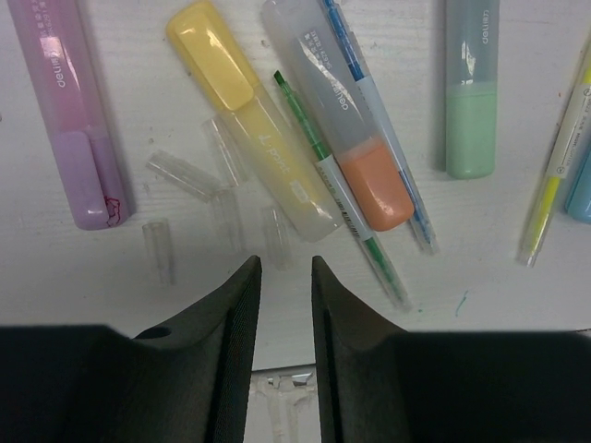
how much further is the surface at x=332, y=194 than the surface at x=209, y=41 from the cam
[cm] Answer in JSON. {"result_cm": 3.4}
how much further is the surface at x=354, y=226 than the surface at x=74, y=199 from the cam
[cm] Answer in JSON. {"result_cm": 3.3}
Guess how far the markers located at x=250, y=138 is from the lens. [cm] Answer in JSON. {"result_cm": 16.3}
Compute the depth of the surface at x=101, y=140 in camera coordinates. [cm] Answer in JSON. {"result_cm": 15.6}
How far is the surface at x=16, y=168 from where the picture was taken? [cm] Answer in JSON. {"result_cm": 16.3}
So how far away from us is the surface at x=138, y=261 in this picture? [cm] Answer in JSON. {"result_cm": 18.2}
What distance is there between the markers located at x=250, y=138 and the surface at x=138, y=261? [cm] Answer in JSON. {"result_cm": 8.5}
In the actual world, the surface at x=354, y=226 is how far from the surface at x=332, y=194? [cm] Answer in JSON. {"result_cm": 2.2}
